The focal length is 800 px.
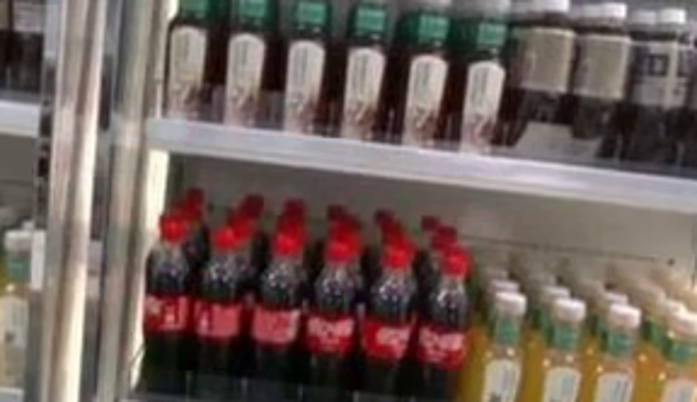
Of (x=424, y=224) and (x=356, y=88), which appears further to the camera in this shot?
(x=424, y=224)

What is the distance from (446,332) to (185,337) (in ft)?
1.079

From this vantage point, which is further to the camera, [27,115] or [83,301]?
[27,115]

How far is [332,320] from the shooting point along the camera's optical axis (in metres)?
0.998

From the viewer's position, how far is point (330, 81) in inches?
40.61

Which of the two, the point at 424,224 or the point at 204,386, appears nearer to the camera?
the point at 204,386

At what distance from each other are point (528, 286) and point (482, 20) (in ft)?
1.165

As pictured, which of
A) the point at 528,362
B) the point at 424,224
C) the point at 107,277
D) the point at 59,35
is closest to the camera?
the point at 59,35

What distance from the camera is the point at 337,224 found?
117.0cm

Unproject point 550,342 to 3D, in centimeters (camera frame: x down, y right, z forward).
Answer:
(17.9, 25.1, 102.1)

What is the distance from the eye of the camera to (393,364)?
1008 millimetres

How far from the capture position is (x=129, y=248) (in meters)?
0.964

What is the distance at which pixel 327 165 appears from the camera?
0.995 m

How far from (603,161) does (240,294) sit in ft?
1.588

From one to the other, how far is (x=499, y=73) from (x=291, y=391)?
0.470 metres

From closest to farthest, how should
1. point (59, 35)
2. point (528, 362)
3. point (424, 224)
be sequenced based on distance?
point (59, 35) < point (528, 362) < point (424, 224)

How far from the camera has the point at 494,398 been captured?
101.6 centimetres

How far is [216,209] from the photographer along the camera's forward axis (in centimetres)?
129.9

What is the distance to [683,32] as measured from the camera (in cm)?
103.5

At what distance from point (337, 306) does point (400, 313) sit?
79 mm

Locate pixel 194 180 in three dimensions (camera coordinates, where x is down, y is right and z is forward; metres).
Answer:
(-0.032, -0.253, 1.303)

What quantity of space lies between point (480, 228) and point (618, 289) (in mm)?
259

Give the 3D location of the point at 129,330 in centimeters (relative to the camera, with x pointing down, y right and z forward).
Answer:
(16.5, -28.0, 99.3)
